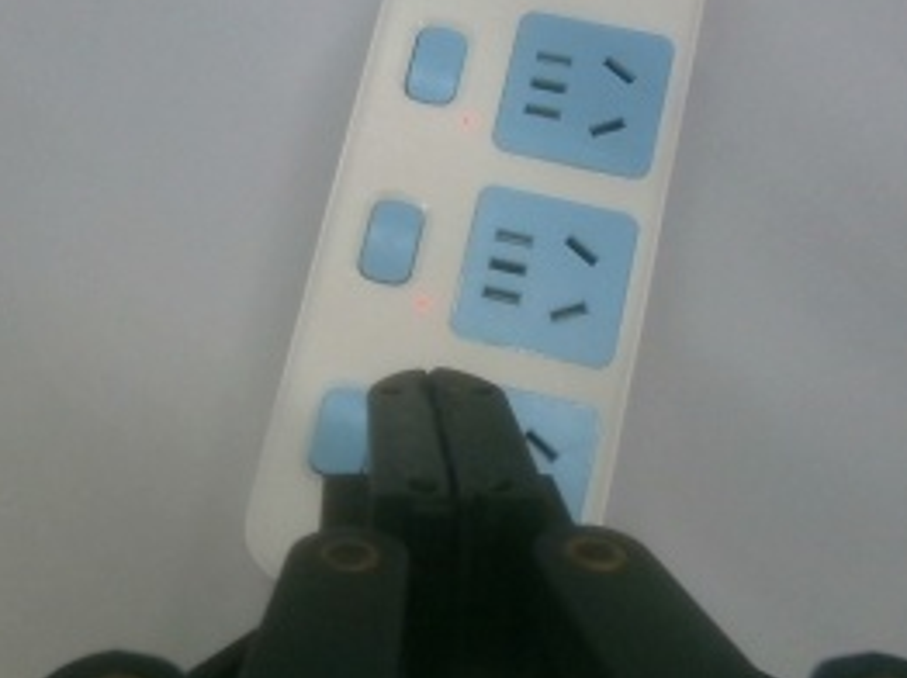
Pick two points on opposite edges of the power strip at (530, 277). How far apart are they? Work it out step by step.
Actual size ~ 7.0 cm
Opposite edges: (323, 237), (646, 300)
Size in the image = sqrt((646 - 323)**2 + (300 - 237)**2) = 329 px
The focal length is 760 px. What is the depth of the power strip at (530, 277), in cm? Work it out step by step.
Depth = focal length * actual size / size in the image = 760 * 7.0 / 329 = 16.2 cm
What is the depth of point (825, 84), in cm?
19.3
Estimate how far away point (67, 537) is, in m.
0.18
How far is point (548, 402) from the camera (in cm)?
15.6
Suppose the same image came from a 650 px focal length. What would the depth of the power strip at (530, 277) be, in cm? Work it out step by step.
Depth = focal length * actual size / size in the image = 650 * 7.0 / 329 = 13.8 cm
